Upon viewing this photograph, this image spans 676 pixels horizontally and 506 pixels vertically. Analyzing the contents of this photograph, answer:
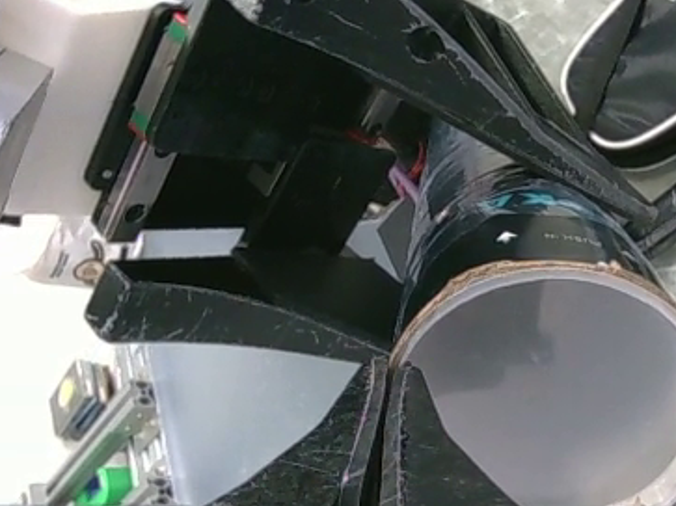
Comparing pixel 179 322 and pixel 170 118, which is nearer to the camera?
pixel 170 118

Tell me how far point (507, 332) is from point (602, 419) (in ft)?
0.10

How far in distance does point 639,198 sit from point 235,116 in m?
0.11

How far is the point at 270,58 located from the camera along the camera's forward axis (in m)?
0.18

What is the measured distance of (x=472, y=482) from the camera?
83 millimetres

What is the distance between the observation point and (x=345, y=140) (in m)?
0.23

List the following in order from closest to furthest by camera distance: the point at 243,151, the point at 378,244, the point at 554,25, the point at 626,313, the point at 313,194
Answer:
the point at 626,313
the point at 243,151
the point at 313,194
the point at 554,25
the point at 378,244

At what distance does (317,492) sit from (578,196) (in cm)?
12.3

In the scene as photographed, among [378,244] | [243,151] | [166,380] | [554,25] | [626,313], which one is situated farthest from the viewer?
[166,380]

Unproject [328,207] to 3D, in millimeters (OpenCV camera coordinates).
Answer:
(-3, -15, 240)

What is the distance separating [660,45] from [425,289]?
1.056 ft

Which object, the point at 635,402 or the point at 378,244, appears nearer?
the point at 635,402

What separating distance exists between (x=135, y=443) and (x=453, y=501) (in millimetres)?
835

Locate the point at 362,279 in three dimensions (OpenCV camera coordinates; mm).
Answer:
(8, 9, 239)

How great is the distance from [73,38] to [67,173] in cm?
3.8

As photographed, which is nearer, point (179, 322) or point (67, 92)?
point (67, 92)

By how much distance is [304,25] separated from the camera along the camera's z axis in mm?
160

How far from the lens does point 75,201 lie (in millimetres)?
192

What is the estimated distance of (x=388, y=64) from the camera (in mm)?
172

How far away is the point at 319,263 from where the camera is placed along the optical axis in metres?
0.24

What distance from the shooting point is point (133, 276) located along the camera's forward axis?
18.7 centimetres

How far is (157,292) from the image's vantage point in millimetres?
190

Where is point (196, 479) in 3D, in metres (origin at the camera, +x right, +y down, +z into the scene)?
(-0.140, 0.226, 0.739)
